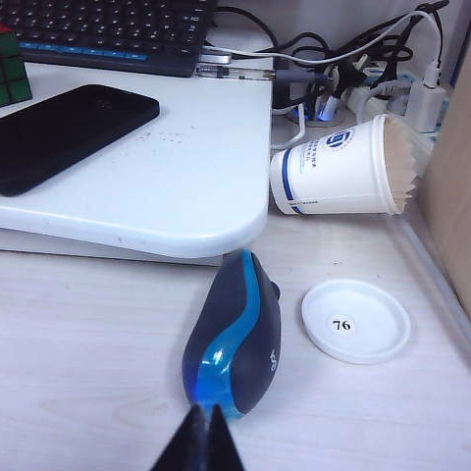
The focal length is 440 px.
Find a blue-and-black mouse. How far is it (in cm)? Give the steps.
Location: (231, 357)
Opposite edges: (199, 318), (279, 352)
Span in pixels = √((279 − 199)² + (352 − 318)²) = 87 px
Actual span ≈ 4.4 cm
Distance from the camera = focal length × actual span ÷ span in pixels = 440 × 4.4 ÷ 87 = 22.3 cm
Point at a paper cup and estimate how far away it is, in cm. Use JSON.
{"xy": [334, 174], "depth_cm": 32.5}
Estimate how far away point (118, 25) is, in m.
0.48
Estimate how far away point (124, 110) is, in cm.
36.5
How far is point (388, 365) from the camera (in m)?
0.27
